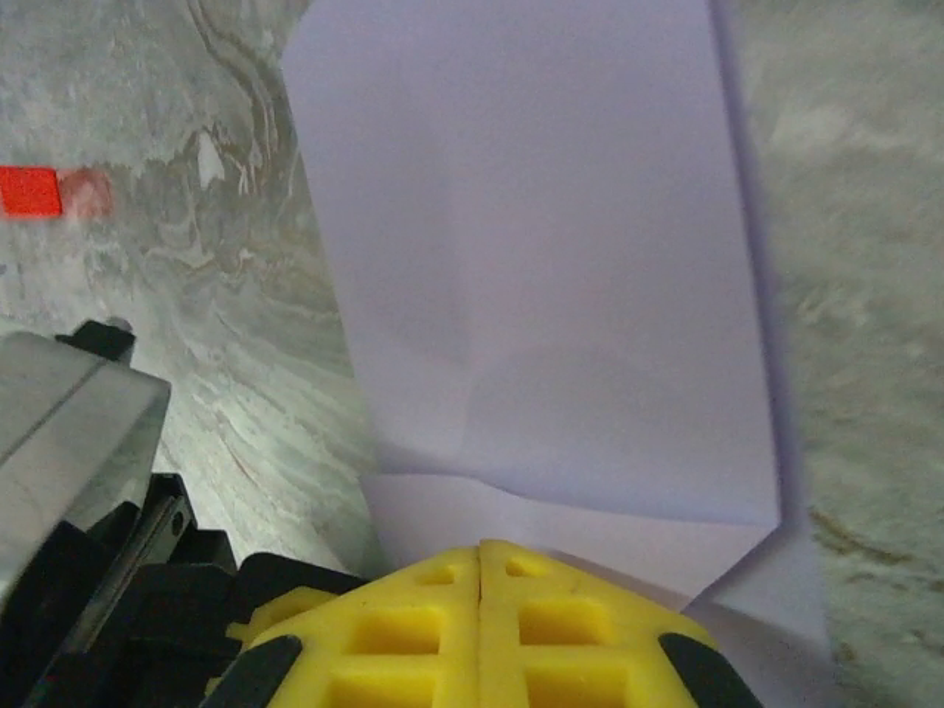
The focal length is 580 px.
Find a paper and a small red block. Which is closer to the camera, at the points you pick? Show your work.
Paper: at (528, 183), depth ≈ 9.9 cm
Small red block: at (27, 188), depth ≈ 35.8 cm
Depths: 9.9 < 35.8
Answer: paper
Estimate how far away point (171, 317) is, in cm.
25.1
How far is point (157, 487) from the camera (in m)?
0.15
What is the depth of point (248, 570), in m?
0.13
